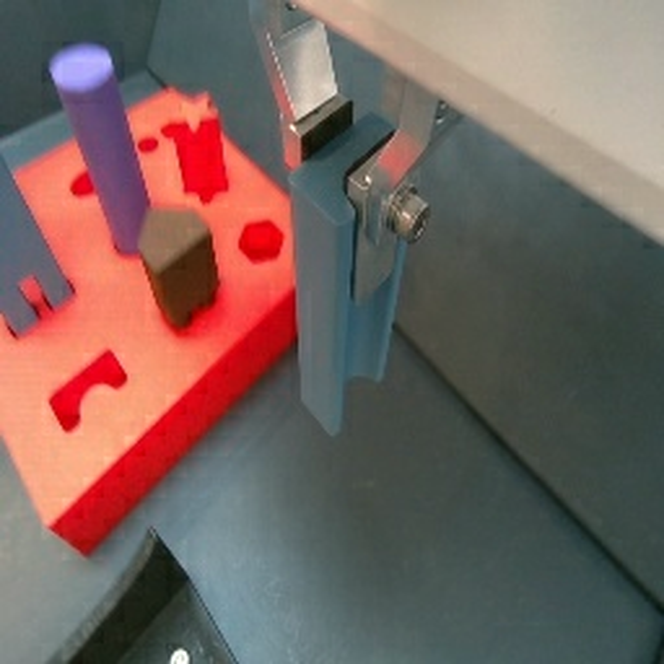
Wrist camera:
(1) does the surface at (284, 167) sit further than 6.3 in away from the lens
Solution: Yes
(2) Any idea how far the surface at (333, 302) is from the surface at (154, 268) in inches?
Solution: 5.4 in
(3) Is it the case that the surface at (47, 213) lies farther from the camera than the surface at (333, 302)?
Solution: Yes
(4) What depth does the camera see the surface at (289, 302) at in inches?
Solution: 11.8 in
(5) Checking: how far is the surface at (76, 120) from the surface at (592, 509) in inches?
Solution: 14.6 in
